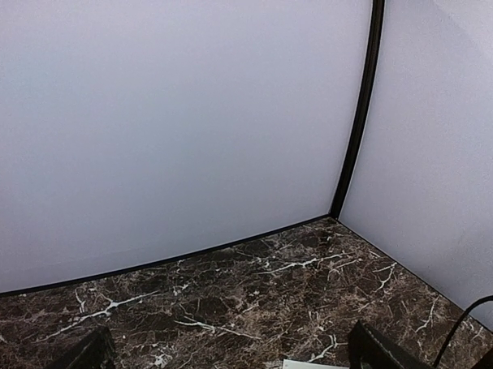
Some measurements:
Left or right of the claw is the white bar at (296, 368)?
right
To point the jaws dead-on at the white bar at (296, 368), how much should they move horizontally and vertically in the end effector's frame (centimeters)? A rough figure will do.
right 12 / down 36
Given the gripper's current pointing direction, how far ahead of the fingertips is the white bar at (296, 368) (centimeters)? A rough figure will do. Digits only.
20
